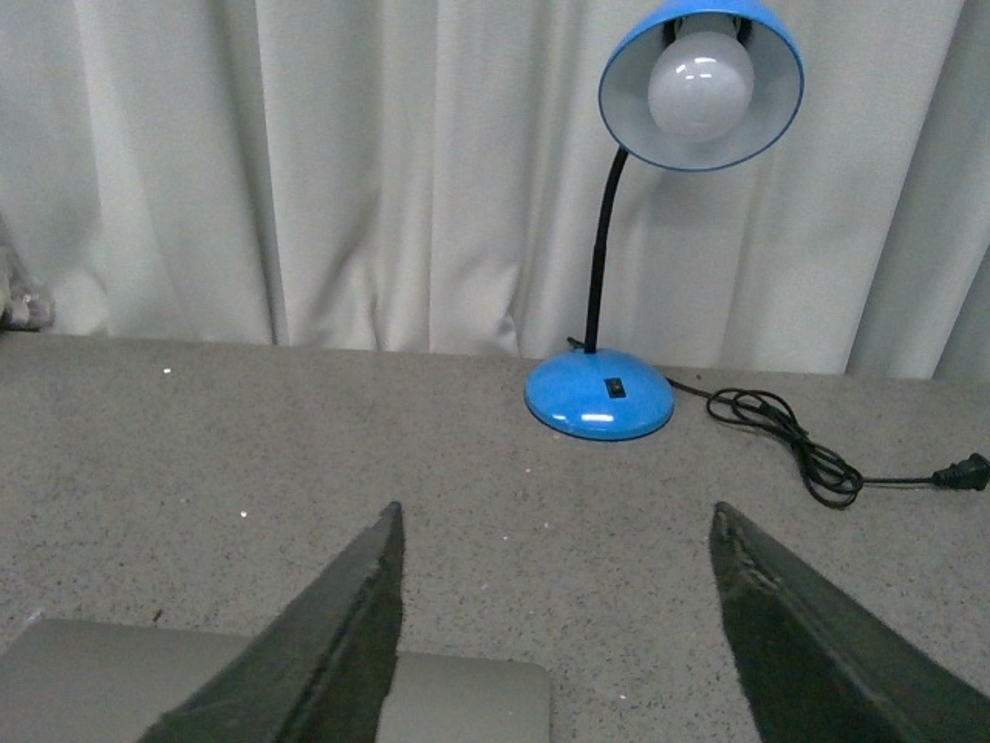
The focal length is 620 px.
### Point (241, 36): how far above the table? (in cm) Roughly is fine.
31

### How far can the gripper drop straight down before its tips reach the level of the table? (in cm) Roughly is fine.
25

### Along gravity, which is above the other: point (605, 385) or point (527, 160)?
point (527, 160)

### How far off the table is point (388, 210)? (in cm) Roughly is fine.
15

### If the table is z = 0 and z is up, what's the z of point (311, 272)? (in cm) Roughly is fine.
9

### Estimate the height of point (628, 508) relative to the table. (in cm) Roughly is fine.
0

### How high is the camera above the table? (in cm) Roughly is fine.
32

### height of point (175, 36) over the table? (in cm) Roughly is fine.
31

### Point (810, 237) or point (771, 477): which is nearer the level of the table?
point (771, 477)

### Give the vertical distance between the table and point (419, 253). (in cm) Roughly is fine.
11

